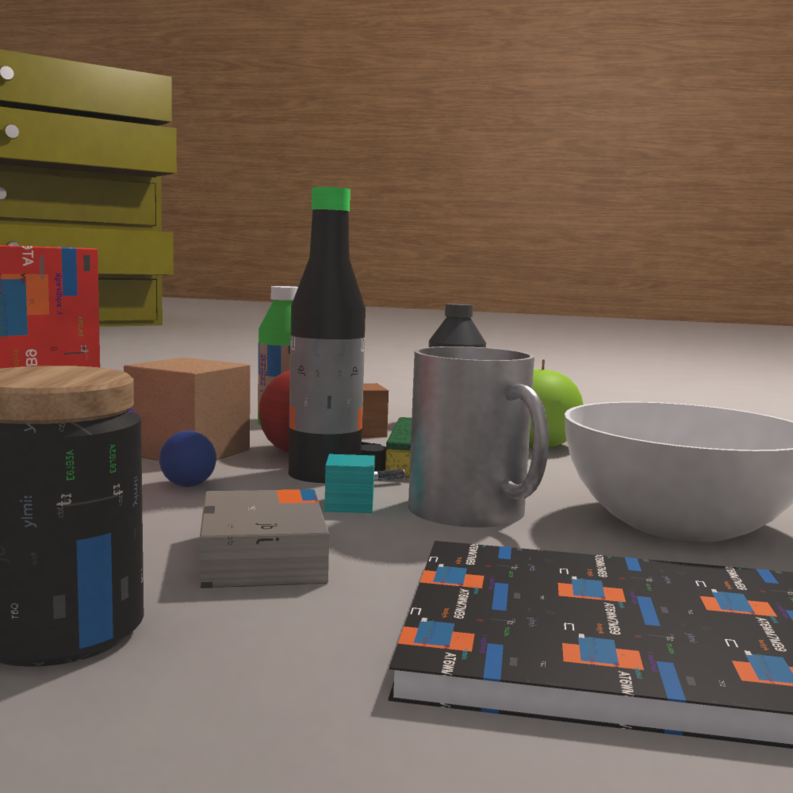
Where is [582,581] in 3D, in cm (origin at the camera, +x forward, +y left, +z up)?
(44.3, -9.8, -9.8)

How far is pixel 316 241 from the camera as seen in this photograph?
2.156 feet

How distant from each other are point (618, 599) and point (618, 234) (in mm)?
2584

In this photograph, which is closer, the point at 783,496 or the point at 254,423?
the point at 783,496

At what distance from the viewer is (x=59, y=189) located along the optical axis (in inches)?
70.87

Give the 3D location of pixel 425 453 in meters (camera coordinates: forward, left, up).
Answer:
(0.581, -0.020, -0.039)

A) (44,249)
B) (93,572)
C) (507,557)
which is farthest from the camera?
(44,249)

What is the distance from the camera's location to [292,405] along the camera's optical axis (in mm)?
676

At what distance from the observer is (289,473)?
688 mm

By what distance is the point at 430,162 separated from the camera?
114.32 inches

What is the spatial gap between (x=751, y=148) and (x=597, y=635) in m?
2.73

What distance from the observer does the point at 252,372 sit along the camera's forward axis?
4.172ft

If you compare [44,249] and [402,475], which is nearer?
[44,249]

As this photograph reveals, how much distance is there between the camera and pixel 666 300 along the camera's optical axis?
112.09 inches

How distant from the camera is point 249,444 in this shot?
772mm

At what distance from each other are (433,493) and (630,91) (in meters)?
2.54

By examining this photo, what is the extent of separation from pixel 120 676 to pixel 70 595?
0.04 metres
